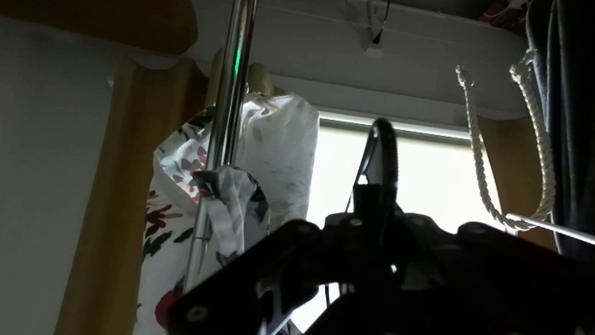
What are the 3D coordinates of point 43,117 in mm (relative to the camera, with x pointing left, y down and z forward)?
(863, -172, 1206)

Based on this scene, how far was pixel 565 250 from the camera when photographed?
51.9 cm

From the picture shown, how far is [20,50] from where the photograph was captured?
125.6 cm

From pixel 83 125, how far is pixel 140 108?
25.0 centimetres

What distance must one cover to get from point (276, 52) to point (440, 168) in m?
0.84

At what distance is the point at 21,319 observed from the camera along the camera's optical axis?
1.03 meters

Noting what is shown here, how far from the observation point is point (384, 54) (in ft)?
5.33

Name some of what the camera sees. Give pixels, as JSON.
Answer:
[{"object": "black hanger", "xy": [388, 151]}, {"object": "rope", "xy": [477, 137]}]

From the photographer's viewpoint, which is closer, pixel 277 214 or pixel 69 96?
pixel 277 214

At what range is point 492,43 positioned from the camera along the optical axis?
71.90 inches

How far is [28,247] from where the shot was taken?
1086 mm

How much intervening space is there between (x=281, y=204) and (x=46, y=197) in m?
1.14

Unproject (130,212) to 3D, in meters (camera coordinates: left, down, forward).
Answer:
(0.486, 0.130, 1.027)

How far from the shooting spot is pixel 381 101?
1.49 metres

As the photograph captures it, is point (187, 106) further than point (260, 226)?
Yes

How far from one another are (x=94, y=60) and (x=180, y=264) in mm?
1308

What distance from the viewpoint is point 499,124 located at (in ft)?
5.09

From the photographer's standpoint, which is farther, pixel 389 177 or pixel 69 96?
pixel 69 96
